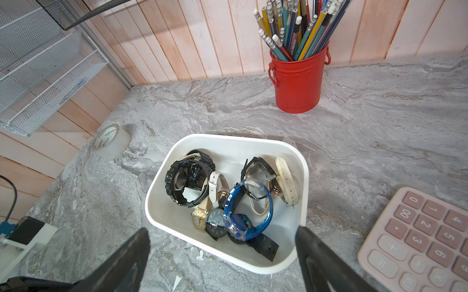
<question>Which side is the translucent blue watch on compared to the pink calculator in the image, right or left?
A: right
B: left</question>
<answer>B</answer>
<question>does moving the storage box seen at (x=229, y=150) to the pink calculator mean bringing it closer to the camera or farther from the camera?
A: farther
B: closer</question>
<answer>B</answer>
<question>left or right: which way does the storage box seen at (x=229, y=150) go to reach the pink calculator?
A: right
B: left</question>
<answer>A</answer>
